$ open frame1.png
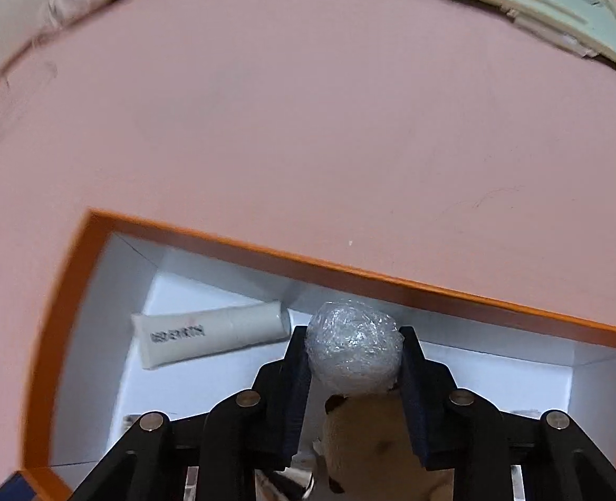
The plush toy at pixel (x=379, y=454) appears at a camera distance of 10.0 centimetres.
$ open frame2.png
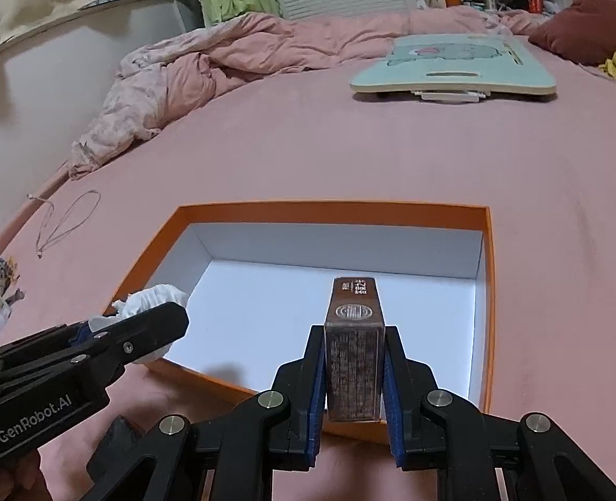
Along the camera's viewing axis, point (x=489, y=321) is 12.3 centimetres out.
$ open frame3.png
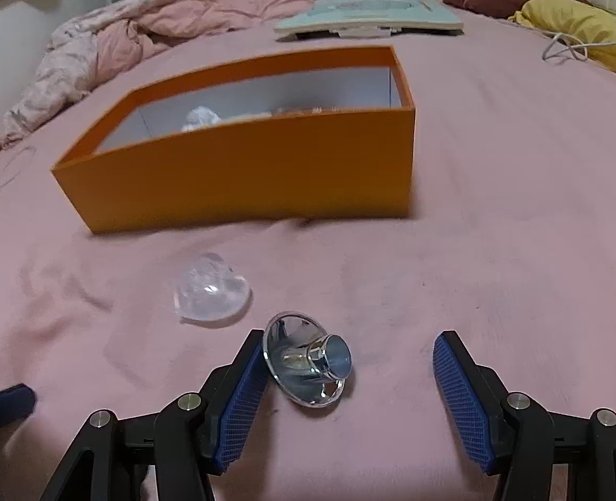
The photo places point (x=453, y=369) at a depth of 8.7 centimetres.
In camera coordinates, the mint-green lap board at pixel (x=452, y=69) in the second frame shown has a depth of 48.8 centimetres.
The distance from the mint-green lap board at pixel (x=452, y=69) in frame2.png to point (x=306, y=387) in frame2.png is 60.7 centimetres.
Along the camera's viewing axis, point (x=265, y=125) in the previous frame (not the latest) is 57.3 centimetres out.
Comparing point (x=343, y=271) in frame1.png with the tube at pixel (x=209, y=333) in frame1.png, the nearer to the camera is point (x=343, y=271) in frame1.png.
